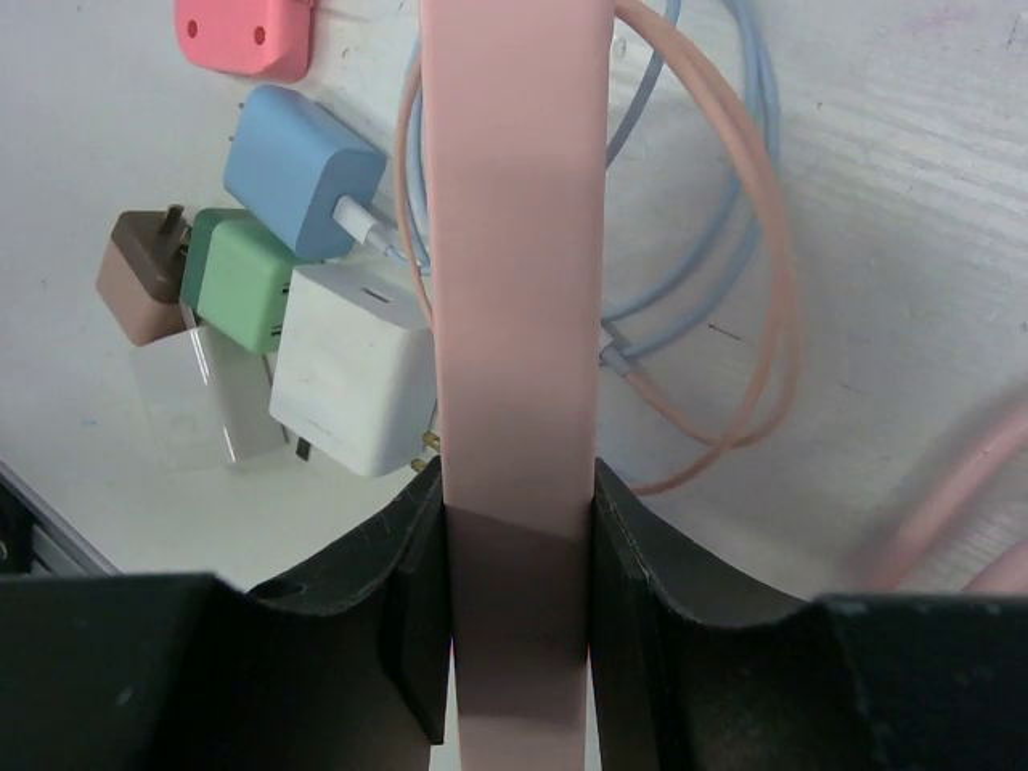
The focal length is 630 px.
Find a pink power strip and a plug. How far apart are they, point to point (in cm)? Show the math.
Pink power strip: pixel (259, 39), depth ≈ 21.5 cm
Plug: pixel (297, 161), depth ≈ 20.0 cm
Offset in the image plane ≈ 5.1 cm
Depth offset = 21.5 − 20.0 = 1.5 cm
Straight-line distance = √(offset in the image plane² + depth offset²) = √(5.1² + 1.5²) = 5.3 cm
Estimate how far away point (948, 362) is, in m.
0.150
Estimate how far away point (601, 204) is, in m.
0.096
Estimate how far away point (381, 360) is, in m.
0.196
